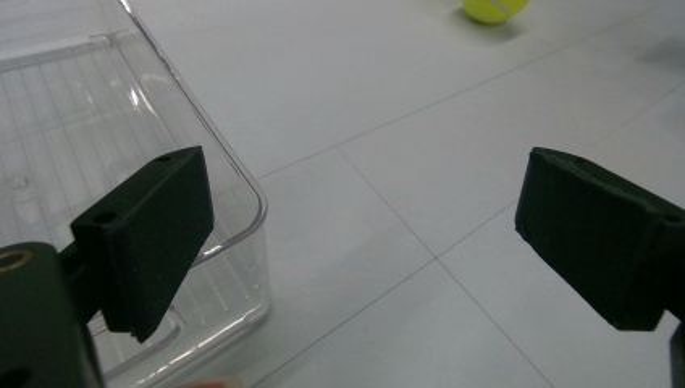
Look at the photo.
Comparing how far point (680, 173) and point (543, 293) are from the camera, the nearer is point (543, 293).
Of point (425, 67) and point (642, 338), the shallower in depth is point (642, 338).
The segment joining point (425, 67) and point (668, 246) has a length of 25.7cm.
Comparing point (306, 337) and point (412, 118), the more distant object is point (412, 118).
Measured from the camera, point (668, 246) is 6.1cm away.
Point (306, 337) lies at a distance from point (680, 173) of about 28.7cm.
